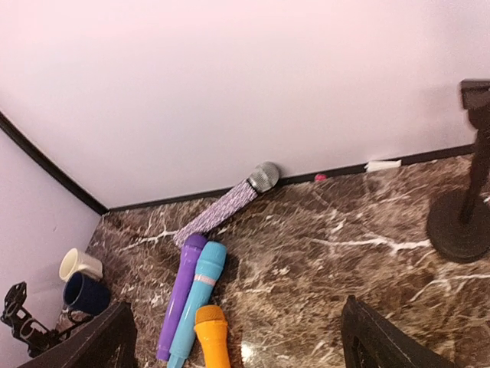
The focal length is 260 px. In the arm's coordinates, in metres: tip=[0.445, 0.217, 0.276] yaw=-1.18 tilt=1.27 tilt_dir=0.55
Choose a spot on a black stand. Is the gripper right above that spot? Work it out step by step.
Black stand: at (458, 220)
Spot straight below the gripper: (336, 360)
Error right in the image ~ 0.211 m
Error up in the image ~ 0.125 m
Image right, in the arm's axes = (cos(yaw), sin(yaw)) = (cos(-1.18), sin(-1.18)) = (0.381, -0.925)
Image up, in the arm's axes = (-sin(yaw), cos(yaw)) = (0.925, 0.381)
Move = error right * image right + error up * image up = 0.211 * (0.381, -0.925) + 0.125 * (0.925, 0.381) = (0.196, -0.148) m
New position = tip + move = (0.445, 0.217) + (0.196, -0.148) = (0.641, 0.069) m
Distance to move = sqrt(0.196**2 + (-0.148)**2) = 0.246 m
Lined up (within 0.02 m)? 0.246 >= 0.02, so no
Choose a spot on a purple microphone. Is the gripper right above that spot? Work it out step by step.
Purple microphone: at (193, 247)
Spot straight below the gripper: (336, 360)
Error right in the image ~ -0.201 m
Error up in the image ~ 0.207 m
Image right, in the arm's axes = (cos(yaw), sin(yaw)) = (cos(-1.18), sin(-1.18)) = (0.381, -0.925)
Image up, in the arm's axes = (-sin(yaw), cos(yaw)) = (0.925, 0.381)
Move = error right * image right + error up * image up = -0.201 * (0.381, -0.925) + 0.207 * (0.925, 0.381) = (0.115, 0.265) m
New position = tip + move = (0.445, 0.217) + (0.115, 0.265) = (0.560, 0.482) m
Distance to move = sqrt(0.115**2 + 0.265**2) = 0.289 m
Lined up (within 0.02 m)? 0.289 >= 0.02, so no
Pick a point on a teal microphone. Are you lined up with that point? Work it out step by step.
Teal microphone: at (210, 266)
Spot straight below the gripper: (336, 360)
Error right in the image ~ -0.168 m
Error up in the image ~ 0.167 m
Image right, in the arm's axes = (cos(yaw), sin(yaw)) = (cos(-1.18), sin(-1.18)) = (0.381, -0.925)
Image up, in the arm's axes = (-sin(yaw), cos(yaw)) = (0.925, 0.381)
Move = error right * image right + error up * image up = -0.168 * (0.381, -0.925) + 0.167 * (0.925, 0.381) = (0.090, 0.219) m
New position = tip + move = (0.445, 0.217) + (0.090, 0.219) = (0.535, 0.436) m
Distance to move = sqrt(0.090**2 + 0.219**2) = 0.237 m
Lined up (within 0.02 m)? 0.237 >= 0.02, so no
